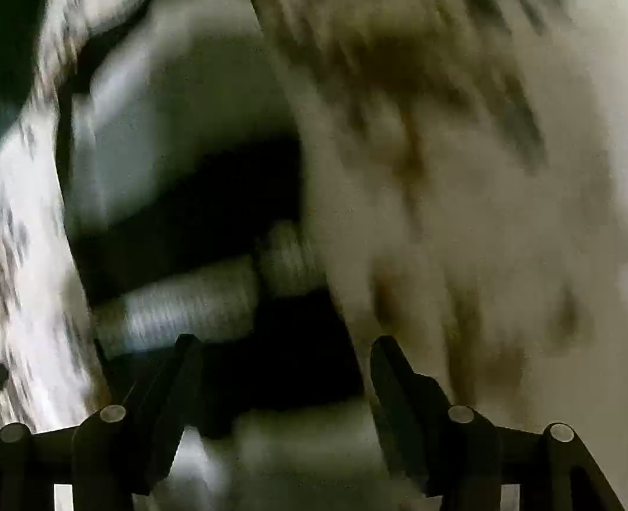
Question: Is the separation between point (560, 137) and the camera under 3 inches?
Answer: No

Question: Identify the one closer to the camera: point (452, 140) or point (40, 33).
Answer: point (452, 140)

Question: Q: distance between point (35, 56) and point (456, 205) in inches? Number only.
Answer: 23.8

